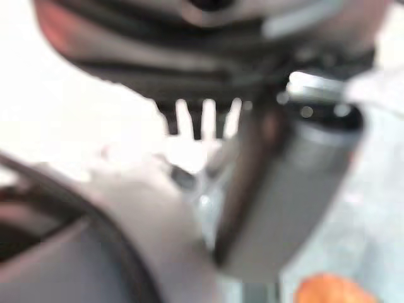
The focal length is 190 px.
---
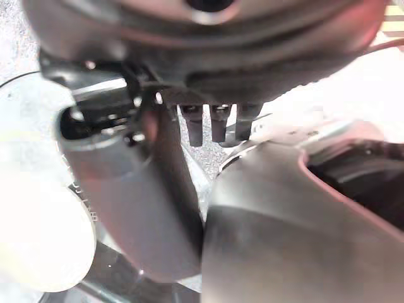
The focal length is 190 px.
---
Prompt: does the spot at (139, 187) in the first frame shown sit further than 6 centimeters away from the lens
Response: yep

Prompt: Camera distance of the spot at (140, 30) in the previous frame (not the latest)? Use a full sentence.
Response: Relative to the camera, the spot at (140, 30) in the previous frame (not the latest) sits at a depth of 4.1 centimeters.

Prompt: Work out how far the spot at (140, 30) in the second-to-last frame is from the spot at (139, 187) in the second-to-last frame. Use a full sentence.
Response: Between the spot at (140, 30) in the second-to-last frame and the spot at (139, 187) in the second-to-last frame, the distance is 5.5 centimeters.

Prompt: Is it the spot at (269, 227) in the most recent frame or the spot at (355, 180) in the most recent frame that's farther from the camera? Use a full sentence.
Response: Of the spot at (269, 227) in the most recent frame and the spot at (355, 180) in the most recent frame, the one sitting further away is the spot at (355, 180) in the most recent frame.

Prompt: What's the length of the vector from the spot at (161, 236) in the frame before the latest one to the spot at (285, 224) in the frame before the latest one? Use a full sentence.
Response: The actual distance between the spot at (161, 236) in the frame before the latest one and the spot at (285, 224) in the frame before the latest one is close to 4.9 centimeters.

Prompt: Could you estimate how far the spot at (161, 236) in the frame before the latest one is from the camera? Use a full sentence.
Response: The distance between the lens and the spot at (161, 236) in the frame before the latest one is 8.0 centimeters.

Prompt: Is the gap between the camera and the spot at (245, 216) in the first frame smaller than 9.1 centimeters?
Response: yep

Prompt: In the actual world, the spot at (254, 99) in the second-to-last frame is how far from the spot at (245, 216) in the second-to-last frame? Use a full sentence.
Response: The straight-line distance between the spot at (254, 99) in the second-to-last frame and the spot at (245, 216) in the second-to-last frame is 4.0 centimeters.

